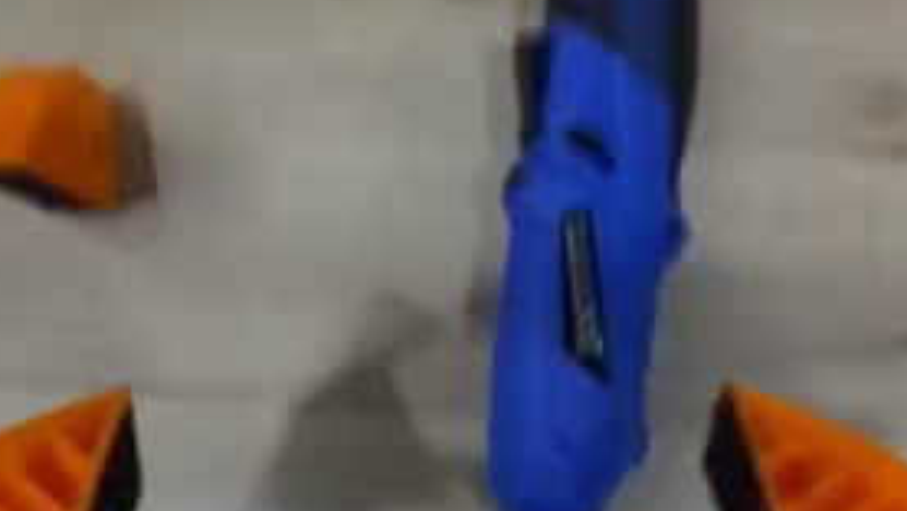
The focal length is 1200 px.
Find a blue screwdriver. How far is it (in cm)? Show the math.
Pixel: (607, 67)
Edge pixels: (508, 233), (678, 246)
Apparent span = sqrt((678 - 508)**2 + (246 - 233)**2) = 170 px
Physical span ~ 5.0 cm
Distance = focal length * physical span / apparent span = 1200 * 5.0 / 170 = 35.3 cm
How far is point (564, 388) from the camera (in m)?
0.338
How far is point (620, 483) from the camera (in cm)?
35.0
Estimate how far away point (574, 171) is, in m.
0.344
